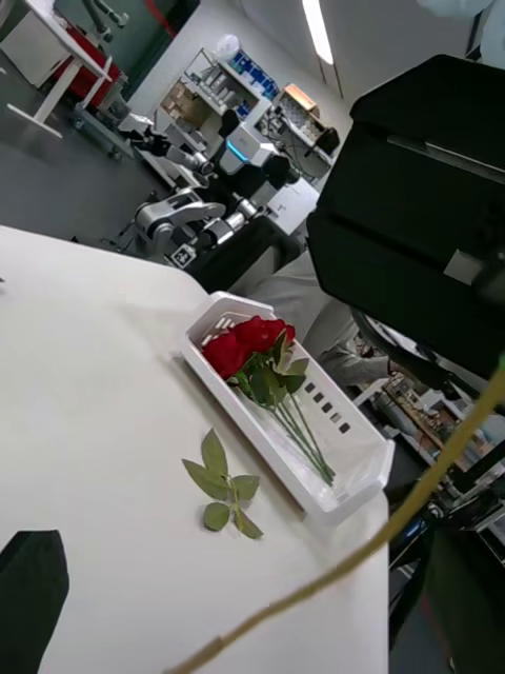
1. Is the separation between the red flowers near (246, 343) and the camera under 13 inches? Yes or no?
No.
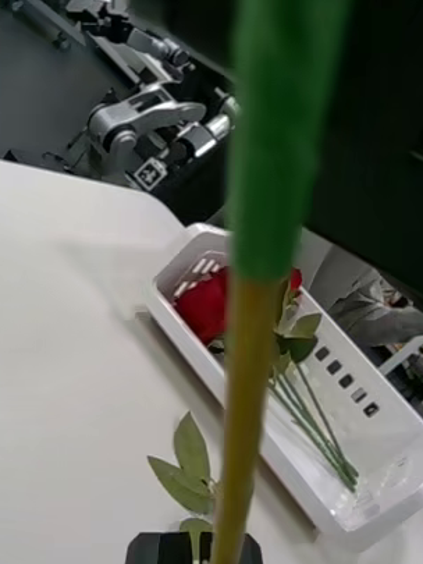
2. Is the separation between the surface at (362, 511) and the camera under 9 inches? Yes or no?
No.
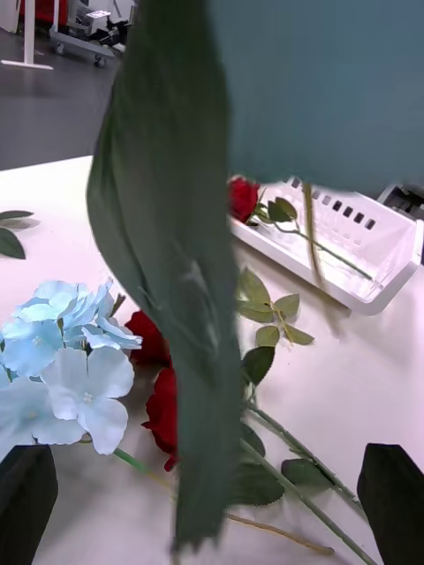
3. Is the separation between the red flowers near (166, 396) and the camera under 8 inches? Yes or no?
No.
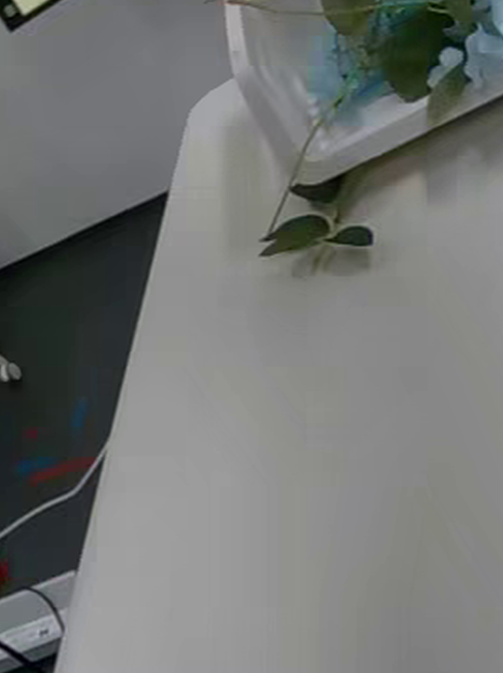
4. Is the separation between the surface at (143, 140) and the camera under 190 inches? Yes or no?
Yes.
